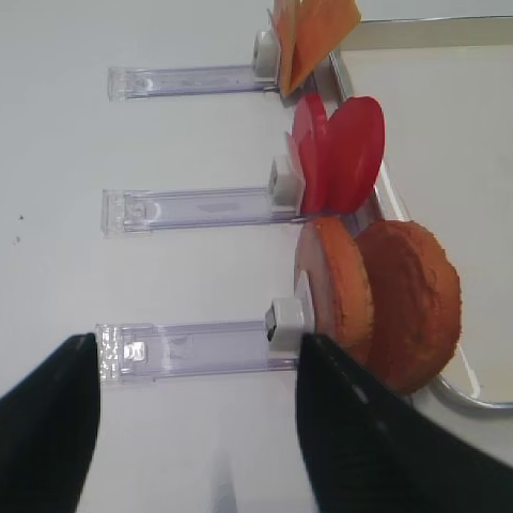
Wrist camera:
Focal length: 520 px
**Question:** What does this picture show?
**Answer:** Three clear plastic strips with white blocks lie in a row on a pale surface, beside orange, red and brown toy-like food pieces and a tray, with dark gripper fingers at the bottom.

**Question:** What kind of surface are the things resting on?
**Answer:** A smooth, pale tabletop.

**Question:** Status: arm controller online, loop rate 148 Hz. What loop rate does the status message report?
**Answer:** The reported loop rate is 148 Hz.

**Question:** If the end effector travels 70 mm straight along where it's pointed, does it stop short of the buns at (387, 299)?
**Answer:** yes

